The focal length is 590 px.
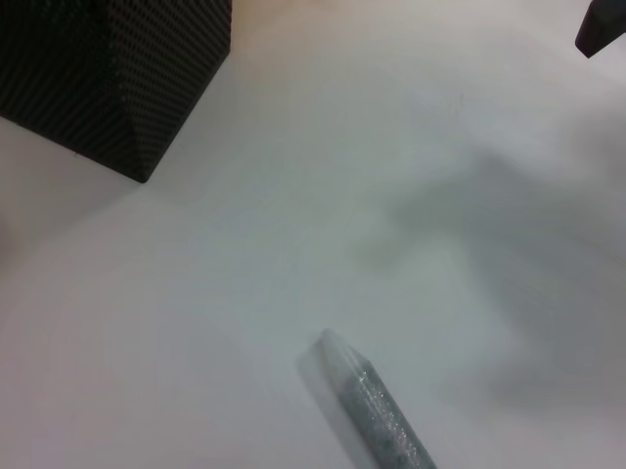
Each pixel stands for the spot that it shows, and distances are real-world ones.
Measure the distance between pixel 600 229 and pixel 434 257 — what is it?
0.237 ft

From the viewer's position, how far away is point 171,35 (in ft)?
0.59

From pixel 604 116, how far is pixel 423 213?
0.10m

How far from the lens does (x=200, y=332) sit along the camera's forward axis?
0.20m

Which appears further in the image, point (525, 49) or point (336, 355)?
point (525, 49)

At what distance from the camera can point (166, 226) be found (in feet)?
0.71

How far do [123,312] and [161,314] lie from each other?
0.01 m

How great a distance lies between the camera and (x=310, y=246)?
22.2 cm

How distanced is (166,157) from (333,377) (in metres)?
0.10

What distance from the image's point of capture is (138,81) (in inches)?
6.83

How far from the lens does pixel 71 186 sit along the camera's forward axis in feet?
0.71

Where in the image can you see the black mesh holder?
(117,78)

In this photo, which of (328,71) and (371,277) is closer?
(371,277)

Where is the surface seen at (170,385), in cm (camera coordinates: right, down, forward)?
(-4.4, 4.9, 19.6)

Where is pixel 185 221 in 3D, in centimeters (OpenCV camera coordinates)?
(-4.4, -0.6, 21.8)

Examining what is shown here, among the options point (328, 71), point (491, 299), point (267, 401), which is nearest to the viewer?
point (267, 401)

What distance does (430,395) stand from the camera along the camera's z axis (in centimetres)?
20.7

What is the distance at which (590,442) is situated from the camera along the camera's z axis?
0.21 m
